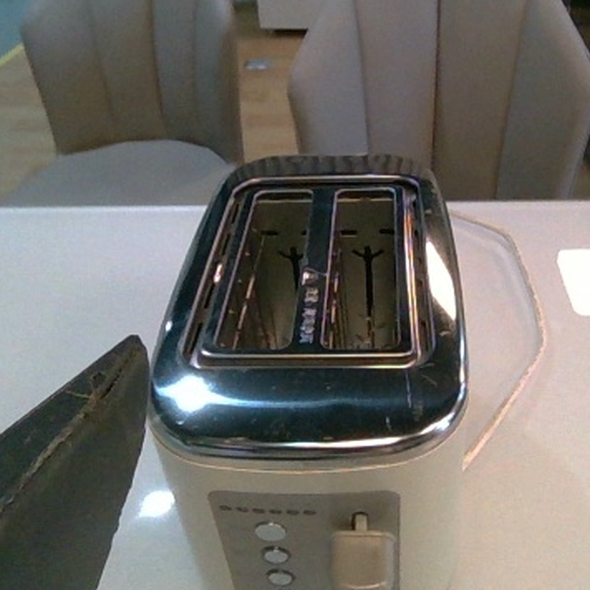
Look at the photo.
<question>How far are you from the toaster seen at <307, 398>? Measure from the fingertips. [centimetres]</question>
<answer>19.6</answer>
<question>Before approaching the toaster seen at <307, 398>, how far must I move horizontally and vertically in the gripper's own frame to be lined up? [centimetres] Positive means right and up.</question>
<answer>[-3.3, -14.1]</answer>
